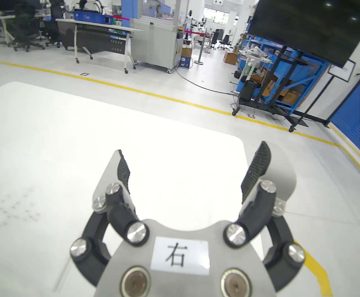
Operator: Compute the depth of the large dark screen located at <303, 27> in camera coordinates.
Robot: 1.53 m
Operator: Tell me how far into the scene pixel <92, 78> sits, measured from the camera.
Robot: 2.41 m
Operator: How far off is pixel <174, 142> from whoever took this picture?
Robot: 0.44 m
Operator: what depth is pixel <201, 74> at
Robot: 3.71 m
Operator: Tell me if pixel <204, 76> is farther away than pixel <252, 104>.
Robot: yes
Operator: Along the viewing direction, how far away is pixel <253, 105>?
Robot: 2.35 m
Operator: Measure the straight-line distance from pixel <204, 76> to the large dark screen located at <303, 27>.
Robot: 2.30 m
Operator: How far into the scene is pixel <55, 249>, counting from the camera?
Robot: 0.20 m
